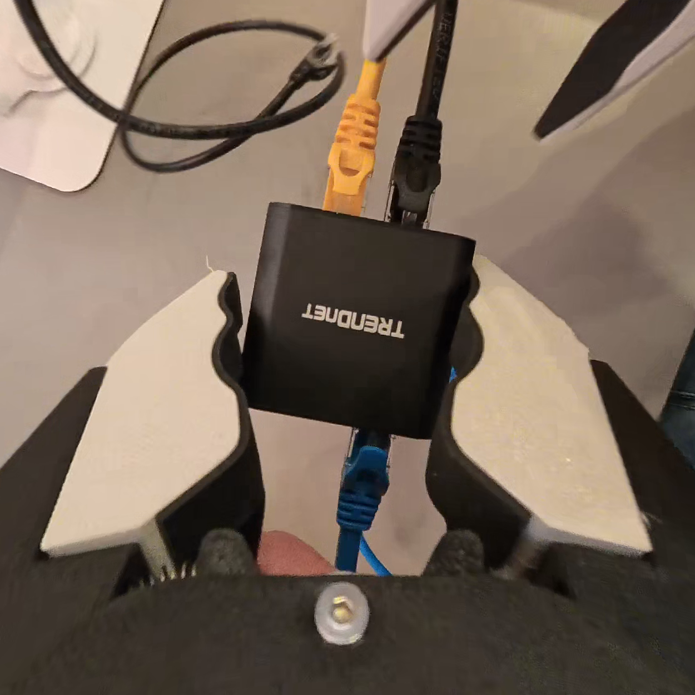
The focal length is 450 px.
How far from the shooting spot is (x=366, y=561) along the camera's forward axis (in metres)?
0.329

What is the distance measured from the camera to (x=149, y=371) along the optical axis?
8.7 centimetres

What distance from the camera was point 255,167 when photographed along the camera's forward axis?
1.096ft

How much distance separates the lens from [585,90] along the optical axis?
10.0cm

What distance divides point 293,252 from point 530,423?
6.3cm

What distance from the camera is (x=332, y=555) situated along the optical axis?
33.6 centimetres

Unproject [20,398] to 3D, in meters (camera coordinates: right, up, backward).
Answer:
(-0.272, -0.038, -0.379)

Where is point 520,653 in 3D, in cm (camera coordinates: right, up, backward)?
(1.8, -3.1, -5.0)

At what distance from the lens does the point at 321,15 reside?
0.318 metres

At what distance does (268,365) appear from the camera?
11.0 centimetres

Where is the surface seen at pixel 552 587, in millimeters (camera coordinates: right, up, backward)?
(27, -31, -63)

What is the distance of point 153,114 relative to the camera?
346 mm

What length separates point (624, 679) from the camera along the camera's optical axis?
0.048 meters
